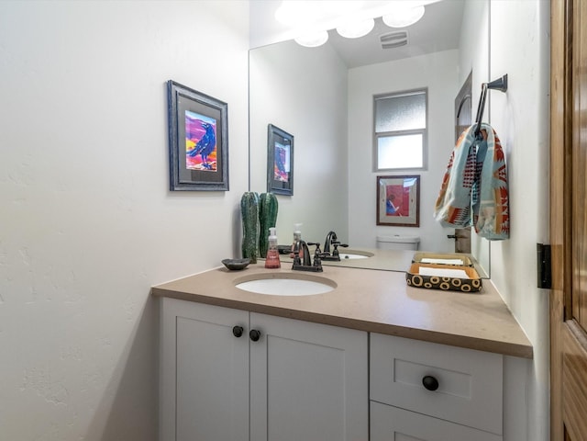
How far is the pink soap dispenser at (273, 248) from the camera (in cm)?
151.7
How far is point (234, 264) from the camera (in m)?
1.45
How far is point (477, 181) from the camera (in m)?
0.89
